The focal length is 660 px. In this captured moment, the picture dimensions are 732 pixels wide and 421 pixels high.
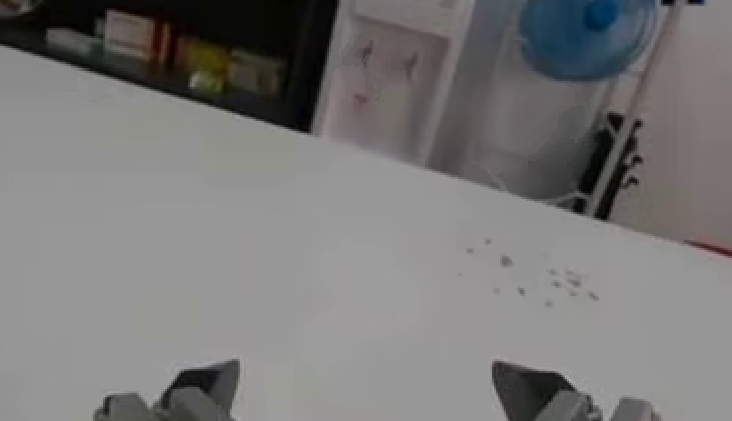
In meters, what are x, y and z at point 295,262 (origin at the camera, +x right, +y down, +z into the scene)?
(-0.048, 0.035, 0.442)

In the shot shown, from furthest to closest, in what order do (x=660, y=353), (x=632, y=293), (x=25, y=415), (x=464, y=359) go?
(x=632, y=293)
(x=660, y=353)
(x=464, y=359)
(x=25, y=415)

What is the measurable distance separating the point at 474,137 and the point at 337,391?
67.24 inches

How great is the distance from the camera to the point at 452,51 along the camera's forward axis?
152.2 centimetres

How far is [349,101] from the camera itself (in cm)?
161.2

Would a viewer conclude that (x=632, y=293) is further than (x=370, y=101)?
No

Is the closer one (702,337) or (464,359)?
(464,359)

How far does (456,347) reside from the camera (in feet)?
1.31

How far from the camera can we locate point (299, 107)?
6.100 feet

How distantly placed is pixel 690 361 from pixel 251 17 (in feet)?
5.43

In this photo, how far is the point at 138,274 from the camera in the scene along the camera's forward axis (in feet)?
1.25

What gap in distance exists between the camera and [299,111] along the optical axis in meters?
1.85

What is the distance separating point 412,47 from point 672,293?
1087mm

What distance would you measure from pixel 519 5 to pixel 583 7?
0.17 metres

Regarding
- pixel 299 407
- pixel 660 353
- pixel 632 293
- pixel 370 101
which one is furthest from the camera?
pixel 370 101

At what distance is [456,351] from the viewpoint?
1.306 feet

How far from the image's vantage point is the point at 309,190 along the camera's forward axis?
21.52 inches

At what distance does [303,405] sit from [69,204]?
8.81 inches

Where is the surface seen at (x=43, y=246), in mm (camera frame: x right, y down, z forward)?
(-192, 22, 382)

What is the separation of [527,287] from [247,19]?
5.185ft

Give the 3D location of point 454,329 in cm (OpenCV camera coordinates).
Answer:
(5.5, 7.5, 41.8)

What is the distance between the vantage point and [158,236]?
1.398 feet

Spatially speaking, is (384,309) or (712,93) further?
(712,93)
